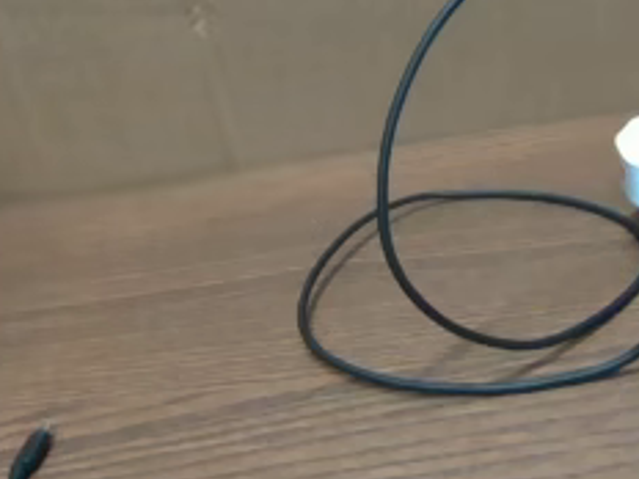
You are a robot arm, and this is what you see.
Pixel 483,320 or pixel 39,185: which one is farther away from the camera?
pixel 39,185

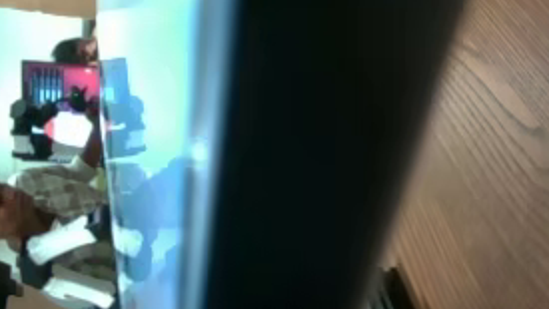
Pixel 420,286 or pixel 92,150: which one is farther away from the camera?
pixel 92,150

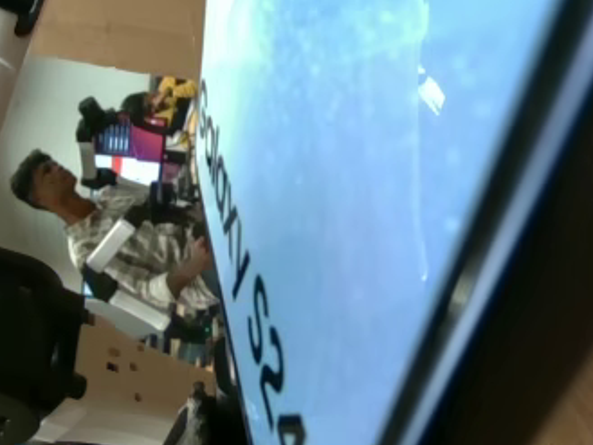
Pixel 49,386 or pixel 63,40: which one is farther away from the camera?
pixel 63,40

